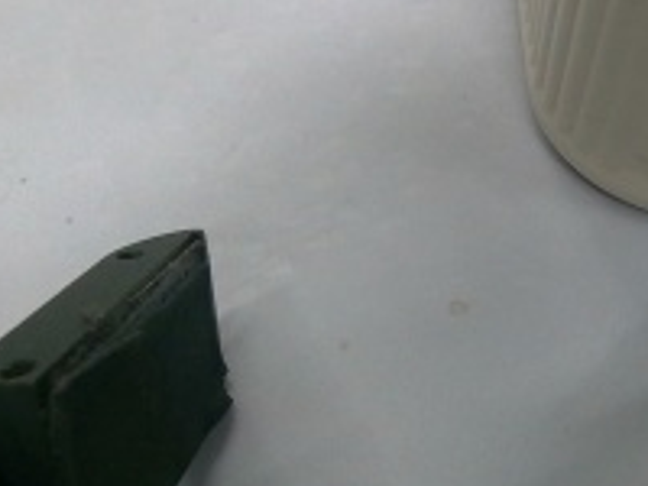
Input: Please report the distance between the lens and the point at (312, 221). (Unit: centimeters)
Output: 12 centimeters
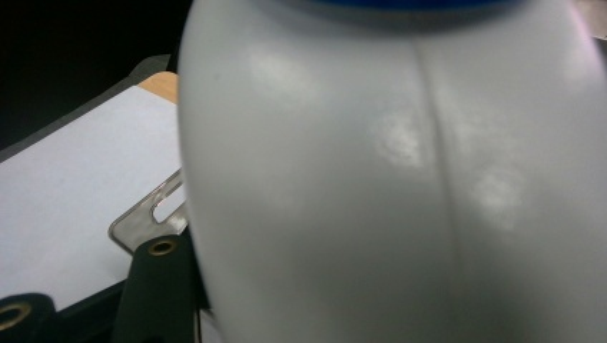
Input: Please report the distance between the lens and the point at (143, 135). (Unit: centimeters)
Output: 43 centimeters
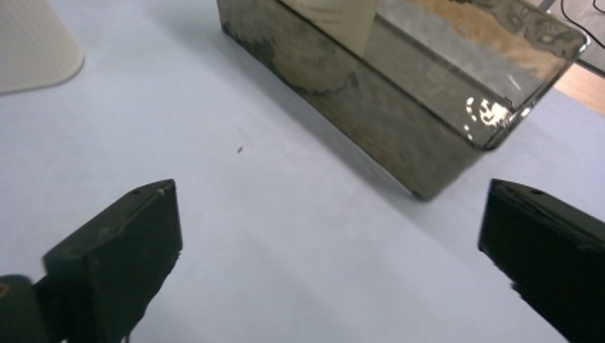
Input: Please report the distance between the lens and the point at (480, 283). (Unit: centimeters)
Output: 21 centimeters
